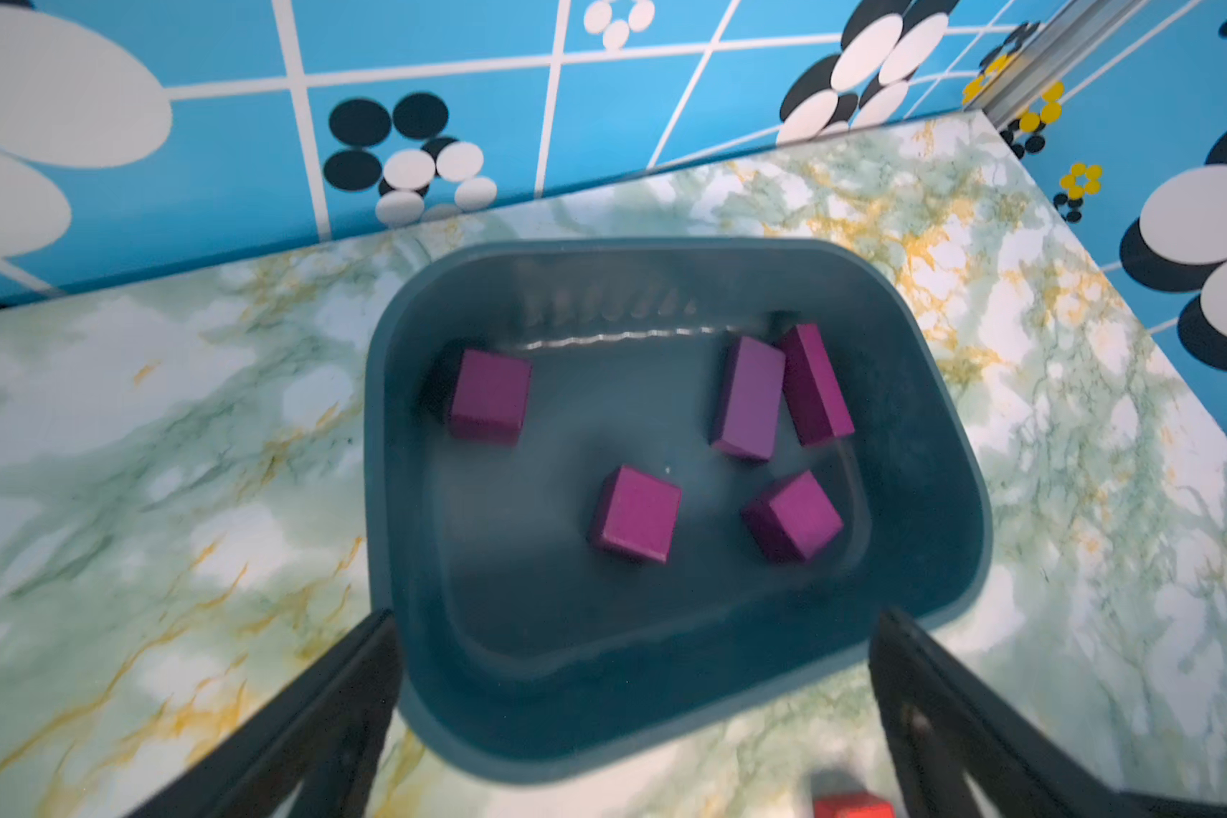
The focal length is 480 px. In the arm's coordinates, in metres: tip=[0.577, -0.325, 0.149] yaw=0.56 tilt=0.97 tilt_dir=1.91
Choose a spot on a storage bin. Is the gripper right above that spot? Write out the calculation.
Storage bin: at (959, 480)
Spot straight below the gripper: (538, 626)
Error right in the image ≈ 0.179 m
Error up in the image ≈ 0.054 m
Image right, in the arm's axes = (cos(yaw), sin(yaw)) = (cos(0.56), sin(0.56)) = (0.847, 0.531)
Image up, in the arm's axes = (-sin(yaw), cos(yaw)) = (-0.531, 0.847)
Move = error right × image right + error up × image up = 0.179 × (0.847, 0.531) + 0.054 × (-0.531, 0.847) = (0.123, 0.141) m
New position = tip + move = (0.577, -0.325) + (0.123, 0.141) = (0.700, -0.184) m
Length of the move = √(0.123² + 0.141²) = 0.187 m
Lined up (within 0.02 m)? 0.187 ≥ 0.02, so no
